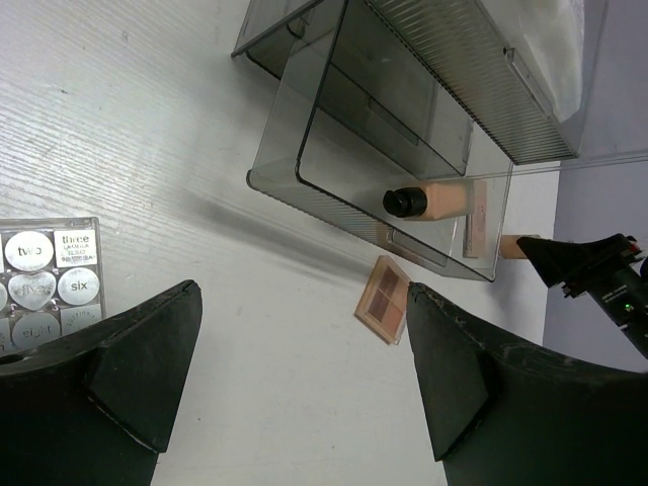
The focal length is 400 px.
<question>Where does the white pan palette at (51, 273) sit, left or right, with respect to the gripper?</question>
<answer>I'm going with left.</answer>
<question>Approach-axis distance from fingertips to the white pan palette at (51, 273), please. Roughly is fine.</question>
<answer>The white pan palette at (51, 273) is 3 cm ahead.</answer>
